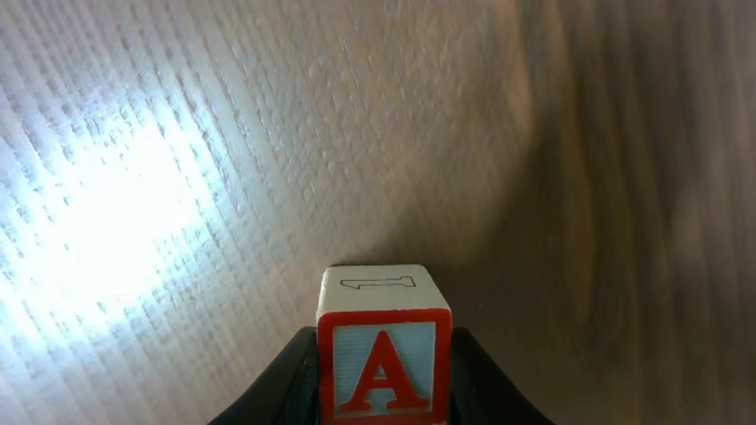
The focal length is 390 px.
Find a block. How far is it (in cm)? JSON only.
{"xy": [384, 313], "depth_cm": 8.2}
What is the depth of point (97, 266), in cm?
10.4
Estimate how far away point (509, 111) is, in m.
0.106
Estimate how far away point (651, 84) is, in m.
0.108
